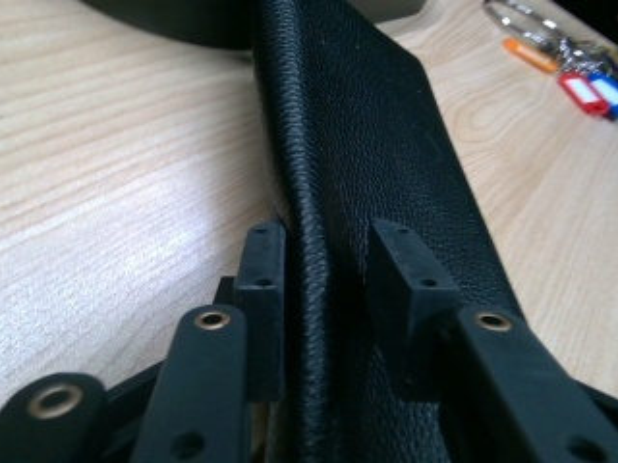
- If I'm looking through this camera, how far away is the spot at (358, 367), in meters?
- It's 0.092 m away.
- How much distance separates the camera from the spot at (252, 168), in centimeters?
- Looks like 15.4 cm.
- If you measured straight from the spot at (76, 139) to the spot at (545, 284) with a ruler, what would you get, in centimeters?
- They're about 18.9 cm apart.
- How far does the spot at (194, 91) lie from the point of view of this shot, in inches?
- I'd say 6.5 in.
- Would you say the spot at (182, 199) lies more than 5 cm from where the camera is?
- yes
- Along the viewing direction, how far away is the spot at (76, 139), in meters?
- It's roughly 0.130 m from the lens.
